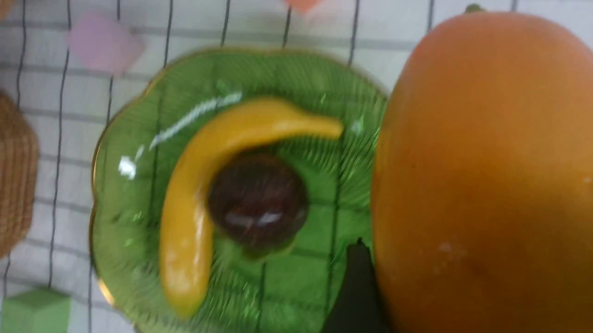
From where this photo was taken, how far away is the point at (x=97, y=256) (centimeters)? roughly 33 cm
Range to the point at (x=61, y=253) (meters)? roughly 0.36 m
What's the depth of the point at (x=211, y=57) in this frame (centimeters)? roughly 30 cm
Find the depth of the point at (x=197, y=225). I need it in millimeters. roughly 269 mm
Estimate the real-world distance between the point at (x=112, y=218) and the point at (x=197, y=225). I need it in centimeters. roughly 10 cm
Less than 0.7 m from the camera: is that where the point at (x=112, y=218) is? yes
